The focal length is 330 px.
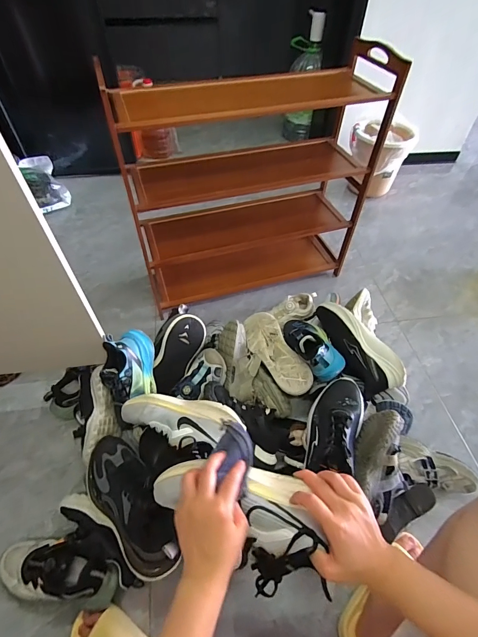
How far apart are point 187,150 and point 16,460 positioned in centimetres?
164.7

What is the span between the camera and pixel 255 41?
223.4 centimetres

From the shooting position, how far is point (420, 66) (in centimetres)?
150.8

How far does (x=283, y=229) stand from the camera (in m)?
1.219

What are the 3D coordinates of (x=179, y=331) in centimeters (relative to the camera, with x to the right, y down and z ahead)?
(-14.5, 3.1, 81.1)

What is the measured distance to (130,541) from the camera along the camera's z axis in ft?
1.962

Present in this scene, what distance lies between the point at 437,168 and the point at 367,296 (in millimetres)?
1210

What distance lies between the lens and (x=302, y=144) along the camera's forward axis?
3.338 feet

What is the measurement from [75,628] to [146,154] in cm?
178.2

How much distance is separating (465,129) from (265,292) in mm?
1380

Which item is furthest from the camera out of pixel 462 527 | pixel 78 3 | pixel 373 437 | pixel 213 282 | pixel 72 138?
pixel 72 138

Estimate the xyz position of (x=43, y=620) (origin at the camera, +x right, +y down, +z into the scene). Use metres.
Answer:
(-0.374, 0.580, 0.639)

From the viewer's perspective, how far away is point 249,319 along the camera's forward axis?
1012mm

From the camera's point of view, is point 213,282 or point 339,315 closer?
point 339,315

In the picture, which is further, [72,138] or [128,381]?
[72,138]

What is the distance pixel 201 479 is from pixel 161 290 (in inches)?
31.12

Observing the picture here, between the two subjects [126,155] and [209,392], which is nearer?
[209,392]

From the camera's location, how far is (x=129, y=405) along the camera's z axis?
2.427 feet

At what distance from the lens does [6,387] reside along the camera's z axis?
37.57 inches

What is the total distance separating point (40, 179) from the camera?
1.446 metres

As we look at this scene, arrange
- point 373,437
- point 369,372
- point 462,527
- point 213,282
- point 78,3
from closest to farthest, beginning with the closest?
point 462,527 → point 373,437 → point 369,372 → point 213,282 → point 78,3

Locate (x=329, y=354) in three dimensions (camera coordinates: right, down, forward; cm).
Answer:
(22.4, 8.8, 82.5)

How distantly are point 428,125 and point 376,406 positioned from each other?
1.551 meters
